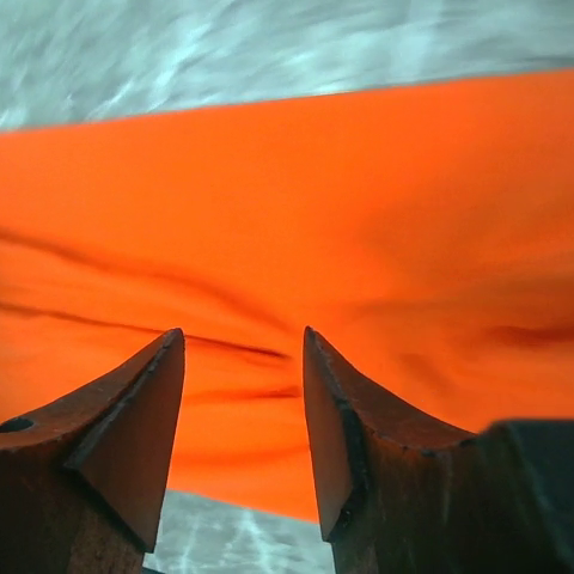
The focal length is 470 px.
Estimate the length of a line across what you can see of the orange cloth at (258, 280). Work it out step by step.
True span ≈ 21.3 cm
Endpoints: (239, 106), (284, 513)
Span in pixels = √((284 - 239)² + (513 - 106)²) = 409 px
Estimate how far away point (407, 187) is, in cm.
18.8
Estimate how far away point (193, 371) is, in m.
0.257
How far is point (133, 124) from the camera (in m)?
0.240
